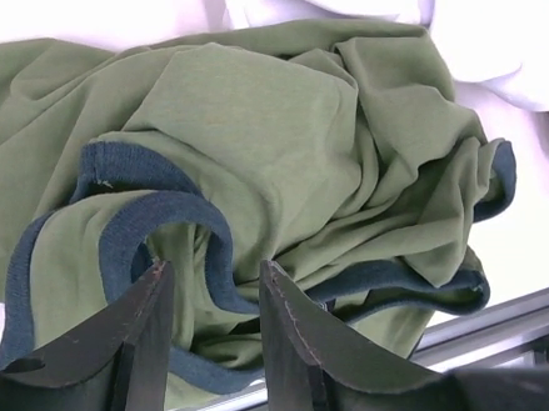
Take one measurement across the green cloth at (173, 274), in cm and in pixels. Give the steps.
Actual size ≈ 17.9 cm
Edges: (157, 45), (183, 405)
Size in pixels = √((183 - 157)² + (405 - 45)²) = 361 px
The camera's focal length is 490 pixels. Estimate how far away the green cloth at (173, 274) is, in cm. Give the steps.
Depth = focal length · actual size / size in pixels = 490 · 17.9 / 361 = 24.3 cm
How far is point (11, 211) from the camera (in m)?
0.252
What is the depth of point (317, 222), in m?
0.267
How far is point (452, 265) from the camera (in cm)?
27.5
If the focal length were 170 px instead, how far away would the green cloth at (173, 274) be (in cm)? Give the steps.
Depth = focal length · actual size / size in pixels = 170 · 17.9 / 361 = 8.4 cm
